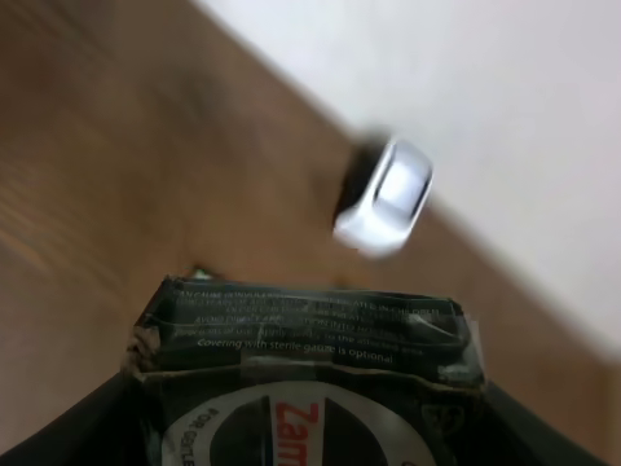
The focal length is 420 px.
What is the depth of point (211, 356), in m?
0.070
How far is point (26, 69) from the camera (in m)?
0.385
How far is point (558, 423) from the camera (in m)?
0.776
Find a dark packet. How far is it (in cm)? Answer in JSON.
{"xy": [307, 350], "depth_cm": 7.1}
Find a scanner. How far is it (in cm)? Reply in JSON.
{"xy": [383, 196], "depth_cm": 51.7}
